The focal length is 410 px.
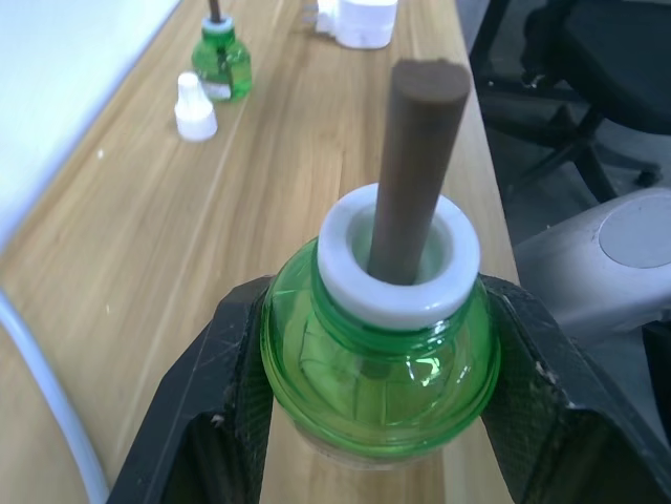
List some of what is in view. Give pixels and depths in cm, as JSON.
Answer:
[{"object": "mosquito repellent heater", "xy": [363, 22], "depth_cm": 32.4}, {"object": "capless liquid bottle", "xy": [220, 58], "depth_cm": 25.5}, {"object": "small green bottle", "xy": [377, 356], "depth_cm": 6.6}, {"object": "loose white cap", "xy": [195, 104], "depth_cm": 24.1}]

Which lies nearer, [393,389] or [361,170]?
[393,389]

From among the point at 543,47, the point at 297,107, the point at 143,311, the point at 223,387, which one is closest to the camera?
the point at 223,387

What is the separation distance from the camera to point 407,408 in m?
0.068

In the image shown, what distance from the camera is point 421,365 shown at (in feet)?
0.221

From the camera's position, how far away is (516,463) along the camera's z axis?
2.68 inches

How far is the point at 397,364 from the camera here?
6.6 centimetres

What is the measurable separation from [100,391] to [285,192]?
0.439 ft

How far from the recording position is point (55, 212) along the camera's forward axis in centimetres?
21.7

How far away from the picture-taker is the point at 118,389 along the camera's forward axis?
0.169 meters

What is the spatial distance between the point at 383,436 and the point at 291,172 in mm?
200

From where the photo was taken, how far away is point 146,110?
27.2cm

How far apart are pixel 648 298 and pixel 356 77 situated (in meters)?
0.252

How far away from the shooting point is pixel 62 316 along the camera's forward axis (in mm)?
184

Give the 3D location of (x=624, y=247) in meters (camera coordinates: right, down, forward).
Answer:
(0.194, -0.002, 0.273)

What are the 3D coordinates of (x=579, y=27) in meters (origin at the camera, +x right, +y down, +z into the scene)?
(0.525, -0.478, 0.876)

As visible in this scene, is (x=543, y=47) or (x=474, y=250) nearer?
(x=474, y=250)
